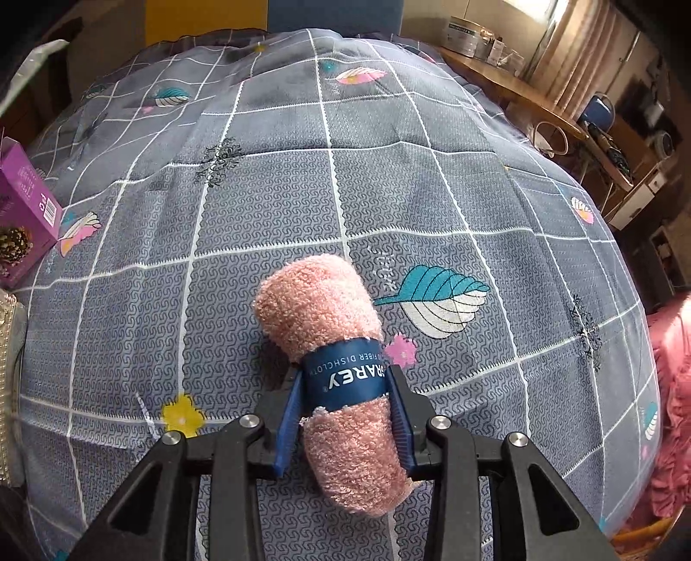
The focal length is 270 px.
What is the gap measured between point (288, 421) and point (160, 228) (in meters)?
0.17

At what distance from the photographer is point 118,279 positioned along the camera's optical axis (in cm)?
14.0

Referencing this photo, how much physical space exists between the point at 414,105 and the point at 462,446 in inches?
13.08

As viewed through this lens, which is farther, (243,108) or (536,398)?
(243,108)

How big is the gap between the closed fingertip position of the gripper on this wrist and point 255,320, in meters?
0.06

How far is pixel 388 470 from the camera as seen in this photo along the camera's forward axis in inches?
3.42

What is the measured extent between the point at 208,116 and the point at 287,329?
27.5 centimetres

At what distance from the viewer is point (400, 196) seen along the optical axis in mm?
196

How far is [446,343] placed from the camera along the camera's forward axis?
0.494 feet

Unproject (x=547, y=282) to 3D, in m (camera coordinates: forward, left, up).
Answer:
(0.181, -0.179, 0.017)

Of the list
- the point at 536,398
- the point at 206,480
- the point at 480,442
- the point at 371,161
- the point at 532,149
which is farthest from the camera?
the point at 532,149

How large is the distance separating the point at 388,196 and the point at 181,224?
0.525 feet

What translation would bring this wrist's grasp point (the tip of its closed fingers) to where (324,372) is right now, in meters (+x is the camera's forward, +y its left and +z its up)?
(-0.025, 0.009, 0.008)

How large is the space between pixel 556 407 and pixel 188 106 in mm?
554

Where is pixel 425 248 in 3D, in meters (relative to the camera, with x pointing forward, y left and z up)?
(0.177, -0.058, 0.037)

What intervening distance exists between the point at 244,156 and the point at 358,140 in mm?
107

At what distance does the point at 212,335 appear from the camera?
13.7 centimetres

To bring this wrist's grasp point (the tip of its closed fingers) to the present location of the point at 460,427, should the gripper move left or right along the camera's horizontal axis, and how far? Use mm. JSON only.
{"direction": "right", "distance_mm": 37}

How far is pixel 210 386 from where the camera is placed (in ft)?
0.41

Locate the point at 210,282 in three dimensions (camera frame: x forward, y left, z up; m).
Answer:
(0.150, 0.082, 0.012)

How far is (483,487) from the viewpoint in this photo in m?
0.11

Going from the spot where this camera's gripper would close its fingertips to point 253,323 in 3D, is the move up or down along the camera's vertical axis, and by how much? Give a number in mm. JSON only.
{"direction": "up", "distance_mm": 24}

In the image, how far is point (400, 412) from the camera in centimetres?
8.7

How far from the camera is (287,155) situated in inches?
8.03

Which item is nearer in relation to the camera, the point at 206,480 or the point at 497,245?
the point at 206,480

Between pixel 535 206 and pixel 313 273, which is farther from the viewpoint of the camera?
pixel 535 206

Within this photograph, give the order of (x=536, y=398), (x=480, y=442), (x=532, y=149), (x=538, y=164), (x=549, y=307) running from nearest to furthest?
(x=480, y=442) < (x=536, y=398) < (x=549, y=307) < (x=538, y=164) < (x=532, y=149)
